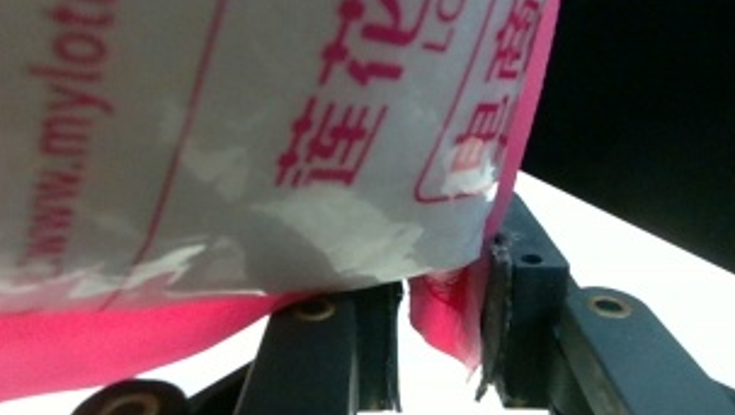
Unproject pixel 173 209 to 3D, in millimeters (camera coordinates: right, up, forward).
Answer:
(-19, 0, 54)

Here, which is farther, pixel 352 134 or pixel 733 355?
pixel 733 355

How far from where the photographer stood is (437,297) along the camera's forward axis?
0.305 feet

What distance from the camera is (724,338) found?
216mm

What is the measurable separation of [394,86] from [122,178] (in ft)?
0.091

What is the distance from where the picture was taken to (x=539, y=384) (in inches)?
3.26

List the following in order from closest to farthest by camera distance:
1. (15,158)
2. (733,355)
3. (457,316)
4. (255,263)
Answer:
(15,158), (255,263), (457,316), (733,355)

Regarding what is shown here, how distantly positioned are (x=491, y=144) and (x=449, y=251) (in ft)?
0.058

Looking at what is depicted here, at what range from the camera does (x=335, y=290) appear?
0.075m

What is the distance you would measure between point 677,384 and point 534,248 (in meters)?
0.027

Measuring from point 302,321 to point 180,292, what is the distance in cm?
1.7

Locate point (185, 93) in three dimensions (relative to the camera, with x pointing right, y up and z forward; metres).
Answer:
(-0.016, 0.010, 0.046)

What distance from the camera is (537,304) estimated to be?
0.077m

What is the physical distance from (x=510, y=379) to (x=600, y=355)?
2.1cm

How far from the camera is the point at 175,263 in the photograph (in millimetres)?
59

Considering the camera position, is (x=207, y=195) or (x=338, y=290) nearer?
(x=207, y=195)

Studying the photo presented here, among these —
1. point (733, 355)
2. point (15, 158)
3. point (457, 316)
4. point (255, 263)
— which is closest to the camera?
point (15, 158)

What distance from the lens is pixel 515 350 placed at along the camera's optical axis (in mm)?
80

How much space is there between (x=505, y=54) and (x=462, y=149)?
12mm

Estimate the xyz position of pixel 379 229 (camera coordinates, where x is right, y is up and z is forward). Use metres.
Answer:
(0.002, -0.003, 0.068)

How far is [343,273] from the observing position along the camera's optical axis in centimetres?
7.1

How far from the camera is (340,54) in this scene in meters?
0.050

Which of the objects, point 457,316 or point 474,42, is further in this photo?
point 457,316
